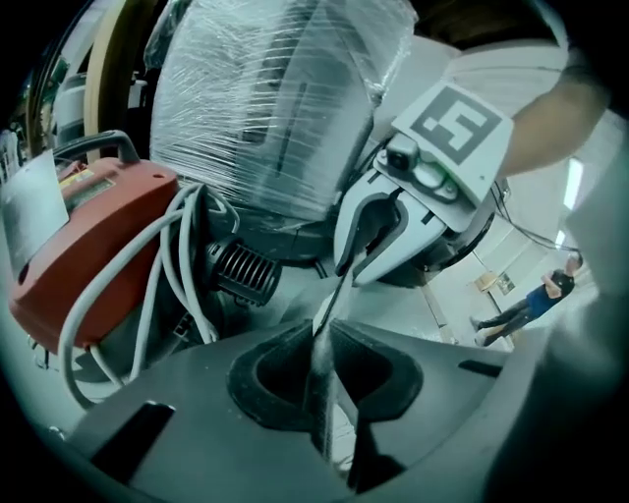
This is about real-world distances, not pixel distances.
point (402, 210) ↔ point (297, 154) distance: 0.32 meters
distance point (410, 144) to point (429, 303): 1.13 meters
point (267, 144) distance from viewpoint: 0.30 meters
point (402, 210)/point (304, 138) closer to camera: point (402, 210)
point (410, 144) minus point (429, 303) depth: -0.76 meters
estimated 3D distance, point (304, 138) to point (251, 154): 0.14 meters
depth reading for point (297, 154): 0.33 meters
